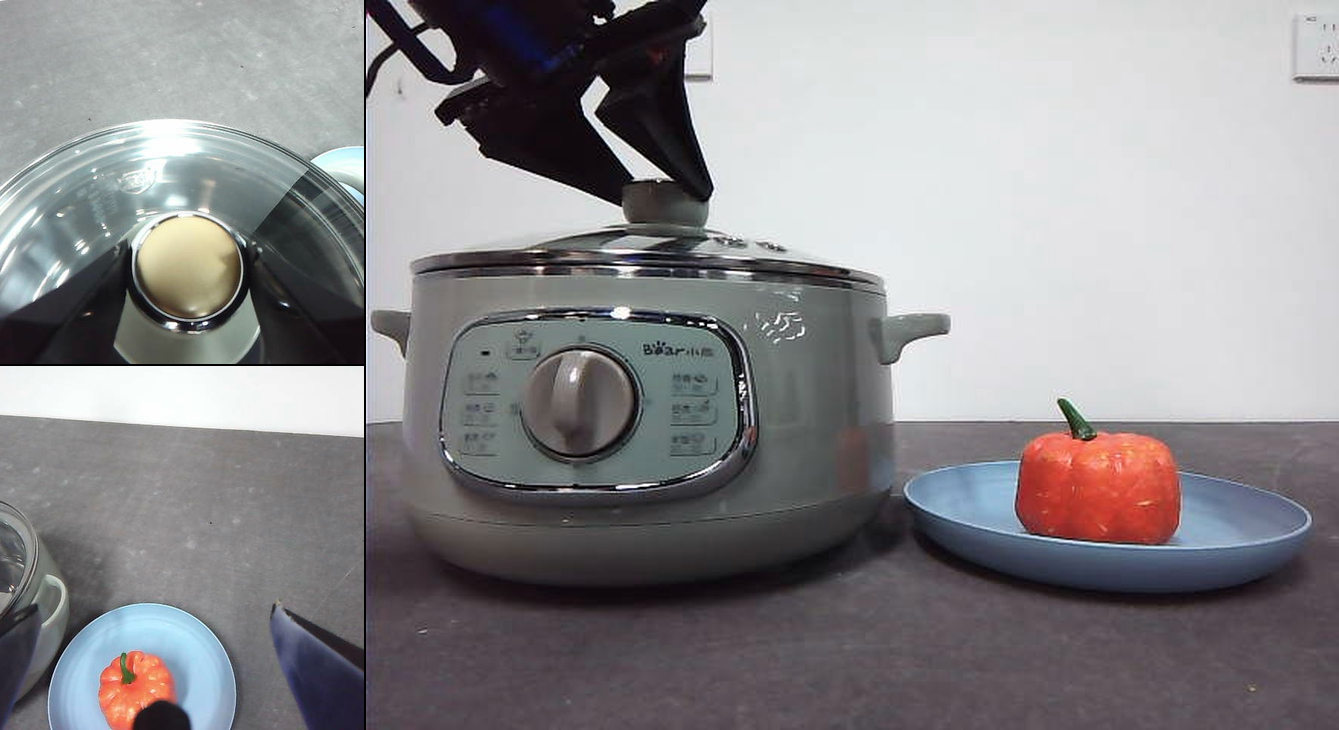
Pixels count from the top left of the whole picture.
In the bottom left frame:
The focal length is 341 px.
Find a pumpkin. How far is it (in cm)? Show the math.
Position in the image: (136, 688)
Endpoints: (100, 708), (166, 665)
Span in the image = sqrt((166 - 100)**2 + (708 - 665)**2) = 79 px
Real span ~ 7.4 cm
Depth = focal length * real span / span in the image = 341 * 7.4 / 79 = 31.9 cm
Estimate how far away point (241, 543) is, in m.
0.520
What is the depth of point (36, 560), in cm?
35.2
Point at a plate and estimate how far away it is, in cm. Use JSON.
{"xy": [203, 663], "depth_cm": 39.9}
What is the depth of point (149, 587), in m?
0.482
